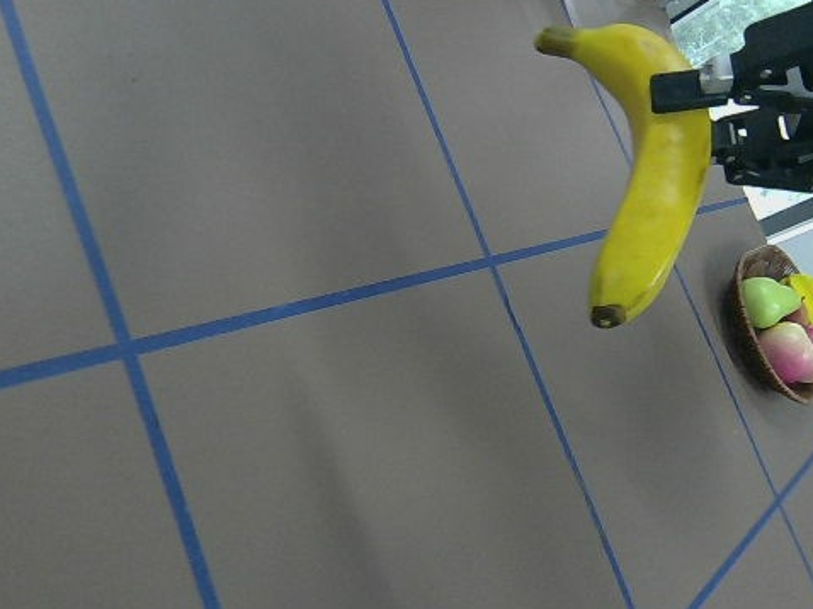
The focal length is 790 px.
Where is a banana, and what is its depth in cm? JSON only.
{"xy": [670, 208], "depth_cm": 40.0}
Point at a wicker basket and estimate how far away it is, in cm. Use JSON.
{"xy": [764, 262], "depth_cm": 118.9}
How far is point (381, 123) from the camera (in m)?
0.72
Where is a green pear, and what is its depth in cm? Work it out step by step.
Pixel: (769, 298)
Edges: (744, 302), (800, 302)
Size in the image = 800 − 744 = 56 px
Physical size ≈ 7.7 cm
Depth = focal length × physical size ÷ size in the image = 790 × 7.7 ÷ 56 = 108.6 cm
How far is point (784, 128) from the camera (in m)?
0.40
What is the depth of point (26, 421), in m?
0.42
